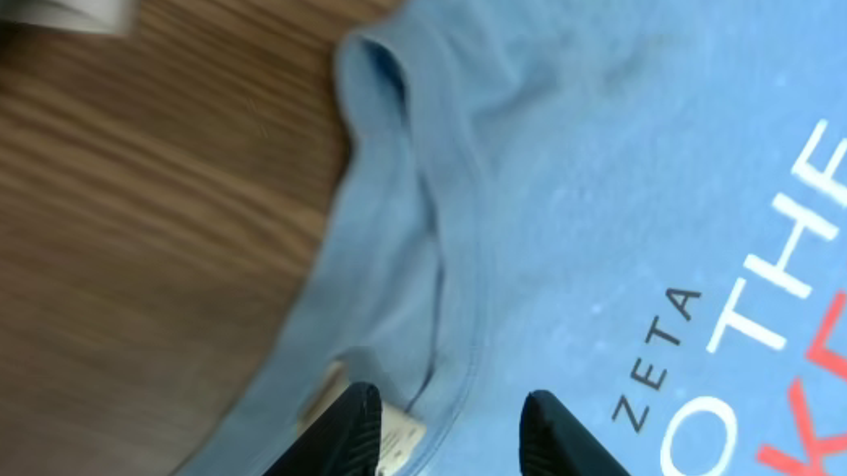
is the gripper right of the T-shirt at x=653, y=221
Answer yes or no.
no
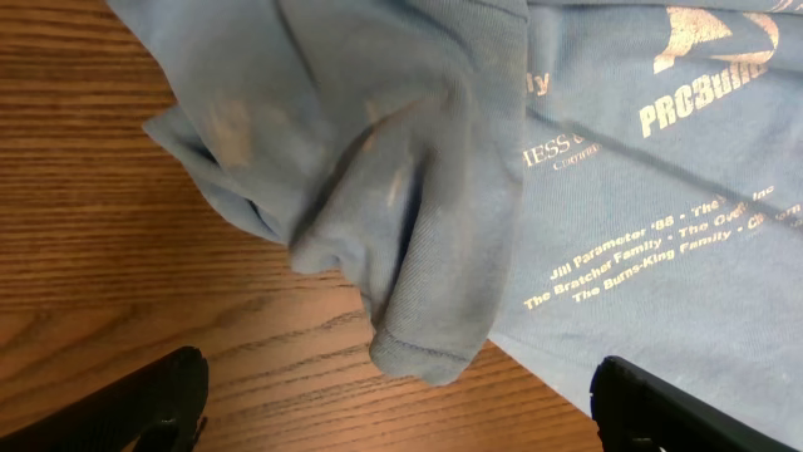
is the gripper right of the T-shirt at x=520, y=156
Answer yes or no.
no
